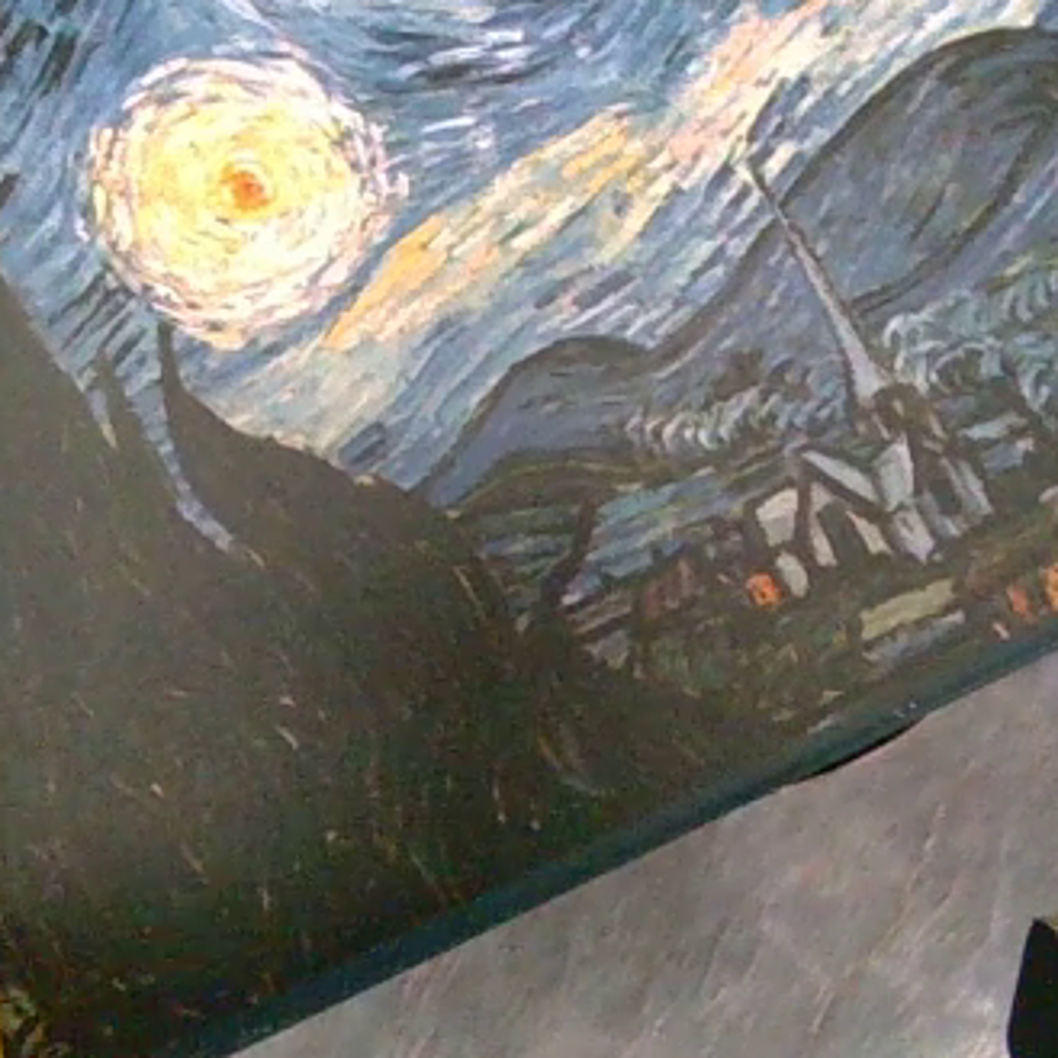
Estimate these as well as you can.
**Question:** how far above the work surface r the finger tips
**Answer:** 7.8cm

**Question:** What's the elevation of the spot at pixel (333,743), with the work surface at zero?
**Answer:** 7.5cm

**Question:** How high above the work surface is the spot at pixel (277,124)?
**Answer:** 7.5cm

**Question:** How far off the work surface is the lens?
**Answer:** 17.3cm

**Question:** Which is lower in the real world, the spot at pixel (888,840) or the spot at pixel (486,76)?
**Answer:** the spot at pixel (888,840)

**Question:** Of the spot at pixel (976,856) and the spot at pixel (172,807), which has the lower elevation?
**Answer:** the spot at pixel (976,856)

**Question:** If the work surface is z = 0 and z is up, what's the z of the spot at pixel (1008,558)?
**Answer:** 7.5cm

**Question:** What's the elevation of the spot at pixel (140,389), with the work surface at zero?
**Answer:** 7.5cm

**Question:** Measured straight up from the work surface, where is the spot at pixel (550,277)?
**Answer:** 7.5cm

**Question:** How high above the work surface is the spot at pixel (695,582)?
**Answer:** 7.5cm

